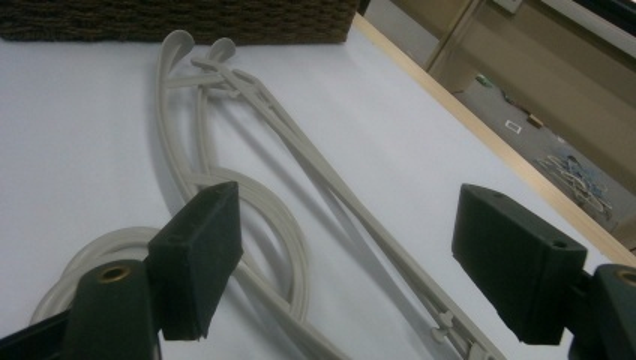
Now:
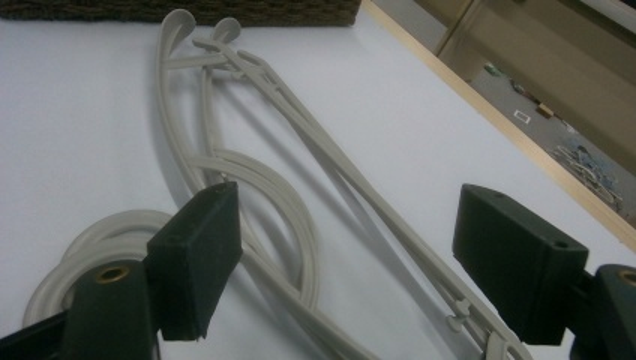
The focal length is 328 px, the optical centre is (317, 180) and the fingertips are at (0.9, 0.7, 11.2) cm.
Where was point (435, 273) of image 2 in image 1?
[421, 287]
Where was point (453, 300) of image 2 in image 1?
[437, 313]
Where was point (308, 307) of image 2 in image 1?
[298, 319]
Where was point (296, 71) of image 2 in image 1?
[288, 88]
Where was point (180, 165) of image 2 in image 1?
[178, 182]
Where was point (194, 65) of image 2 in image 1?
[192, 84]
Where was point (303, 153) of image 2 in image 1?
[295, 169]
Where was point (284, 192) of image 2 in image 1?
[276, 208]
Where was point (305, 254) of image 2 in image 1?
[296, 268]
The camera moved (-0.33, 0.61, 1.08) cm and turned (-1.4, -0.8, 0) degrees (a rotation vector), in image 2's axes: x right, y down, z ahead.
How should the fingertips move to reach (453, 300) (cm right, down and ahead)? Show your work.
In image 1: (437, 313)
Lens distortion: small
With the camera's turn undone = (437, 313) rotated by (1.4, 0.8, 0) degrees = (441, 304)
Shift in x = 441 - 453 = -12 px
Pixels from centre = 441 - 317 = 124 px
Depth = (focal length * move right - pixels from centre * move ahead) / shift = (328 * (-0.33) - 124 * 1.08) / (-12) = (-108.24 - 133.92) / (-12) = -242.16 / (-12) = 20.2 cm
Right of the camera: about 8.5 cm
Down from the camera: about 7.5 cm
Offset = (right, down, depth) - fingertips = (8.5, 7.5, 20.2) - (0.9, 0.7, 11.2) = (7.6, 6.8, 9.0) cm
Between the fingers? no
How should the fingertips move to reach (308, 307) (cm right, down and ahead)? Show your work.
In image 1: (298, 319)
Lens distortion: small
With the camera's turn undone = (298, 319) rotated by (1.4, 0.8, 0) degrees = (303, 310)
Shift in x = 303 - 308 = -5 px, too small to triangulate
Depth by eye: about 17.7 cm
Right of the camera = (x - centre x) * depth / focal length = (308 - 317) * 17.7 / 328 = -0.5 cm
Down from the camera = (y - centre y) * depth / focal length = (307 - 180) * 17.7 / 328 = 6.9 cm
Offset = (right, down, depth) - fingertips = (-0.5, 6.9, 17.7) - (0.9, 0.7, 11.2) = (-1.4, 6.2, 6.5) cm
Between the fingers? no
